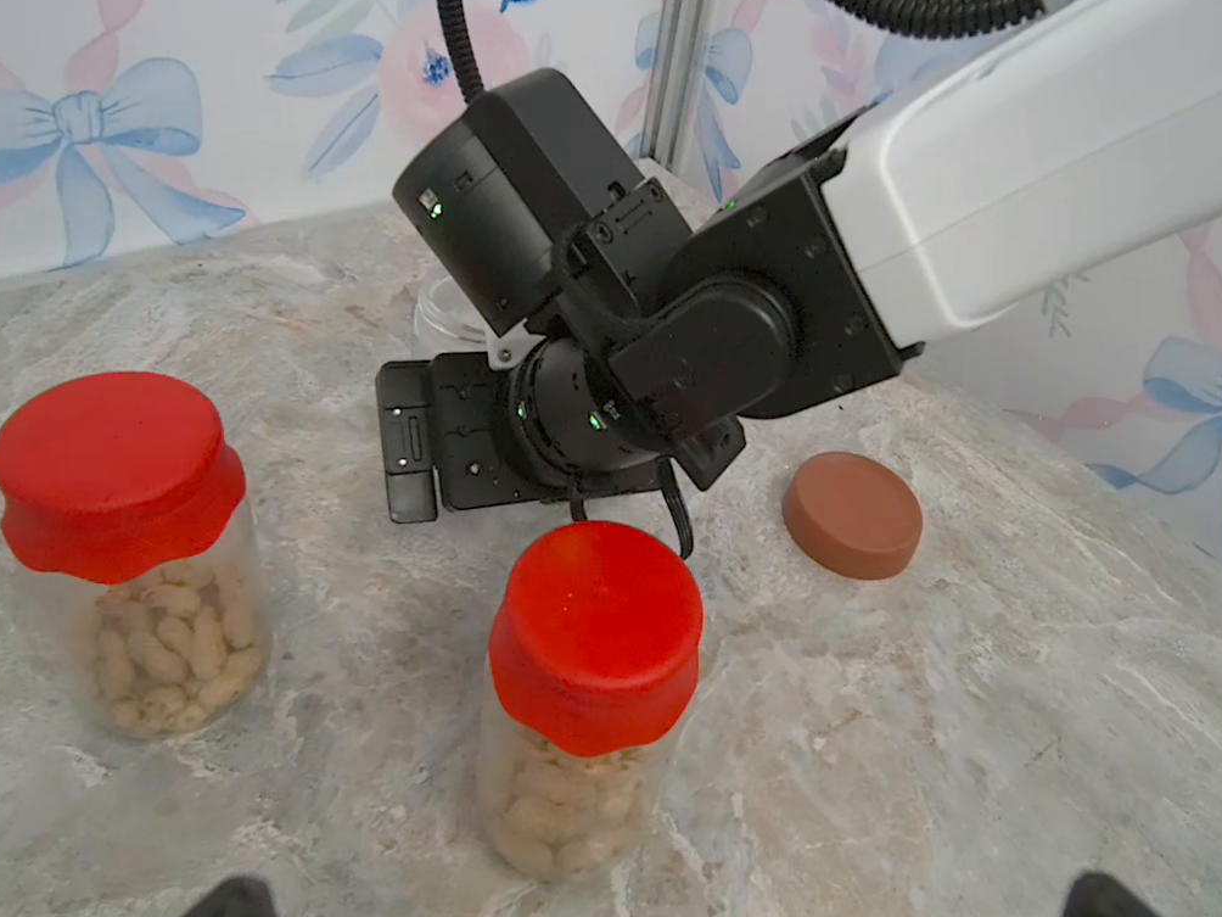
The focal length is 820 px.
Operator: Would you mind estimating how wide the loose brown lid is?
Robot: Looks like 7.9 centimeters.
